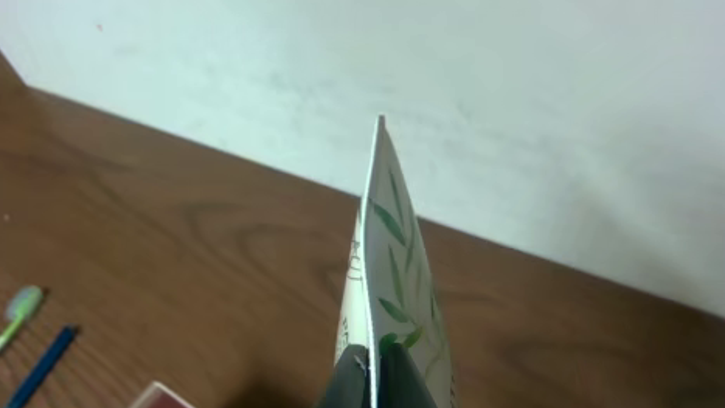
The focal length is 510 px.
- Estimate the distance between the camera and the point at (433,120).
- 43.6cm
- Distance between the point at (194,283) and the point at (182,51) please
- 25.7cm
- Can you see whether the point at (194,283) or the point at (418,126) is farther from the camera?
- the point at (194,283)
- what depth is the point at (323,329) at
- 48.1cm
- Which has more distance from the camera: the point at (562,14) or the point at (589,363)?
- the point at (589,363)
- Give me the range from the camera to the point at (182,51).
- 56.4cm
